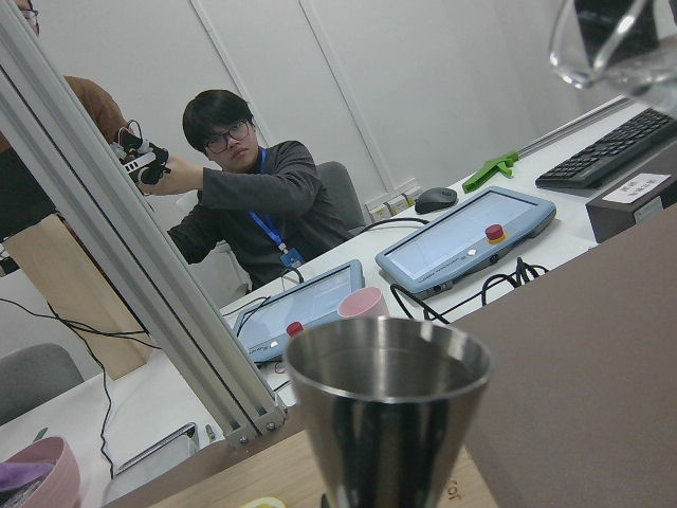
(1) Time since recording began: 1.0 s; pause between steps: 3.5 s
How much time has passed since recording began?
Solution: 1.0 s
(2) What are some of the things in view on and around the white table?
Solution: Metal cup, tablet-like devices, keyboard, mouse, green clamp, cables, pink containers, metal frame, chairs
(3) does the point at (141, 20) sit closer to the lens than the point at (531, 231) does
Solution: no
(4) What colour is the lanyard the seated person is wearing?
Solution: Blue
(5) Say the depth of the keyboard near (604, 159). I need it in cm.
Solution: 89.8 centimetres
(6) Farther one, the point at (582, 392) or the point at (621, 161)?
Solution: the point at (621, 161)
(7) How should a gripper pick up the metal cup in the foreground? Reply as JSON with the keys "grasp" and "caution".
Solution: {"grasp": "close gently around the sides of the cup below the rim", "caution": "keep it upright in case there is something inside, and don't let the smooth metal slip"}
